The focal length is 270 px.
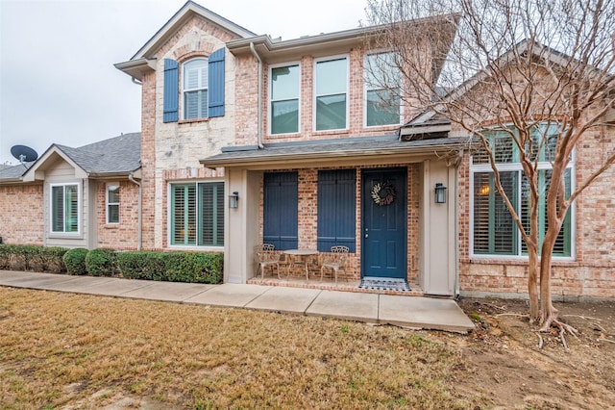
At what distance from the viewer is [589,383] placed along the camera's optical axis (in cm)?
303

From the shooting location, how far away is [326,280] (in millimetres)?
6652

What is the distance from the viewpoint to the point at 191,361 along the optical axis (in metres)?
3.29

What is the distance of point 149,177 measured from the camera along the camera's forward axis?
8.09m

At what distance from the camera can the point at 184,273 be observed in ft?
22.2

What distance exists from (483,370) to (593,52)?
450 cm

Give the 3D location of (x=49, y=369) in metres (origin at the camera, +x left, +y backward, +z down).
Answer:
(3.03, -3.15, 1.92)

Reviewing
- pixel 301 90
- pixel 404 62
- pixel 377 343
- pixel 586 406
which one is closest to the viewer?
pixel 586 406

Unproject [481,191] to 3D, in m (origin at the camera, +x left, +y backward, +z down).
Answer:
(-3.88, -5.98, -0.31)

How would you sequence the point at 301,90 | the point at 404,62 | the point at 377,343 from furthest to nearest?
the point at 301,90 > the point at 404,62 > the point at 377,343

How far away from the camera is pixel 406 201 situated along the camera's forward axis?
6.52 metres

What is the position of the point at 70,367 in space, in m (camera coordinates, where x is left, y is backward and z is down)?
(2.81, -3.18, 1.92)

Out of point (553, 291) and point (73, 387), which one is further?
point (553, 291)

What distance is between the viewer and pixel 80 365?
322 centimetres

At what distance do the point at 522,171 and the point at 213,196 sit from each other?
7.57 m

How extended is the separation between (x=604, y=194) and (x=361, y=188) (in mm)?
4847

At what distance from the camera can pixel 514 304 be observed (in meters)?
5.41

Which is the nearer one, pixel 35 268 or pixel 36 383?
pixel 36 383

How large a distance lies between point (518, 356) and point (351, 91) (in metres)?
6.17

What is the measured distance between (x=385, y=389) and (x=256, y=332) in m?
2.05

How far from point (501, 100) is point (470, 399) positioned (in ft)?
14.0

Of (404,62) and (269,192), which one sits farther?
(269,192)

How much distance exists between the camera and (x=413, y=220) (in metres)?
6.44
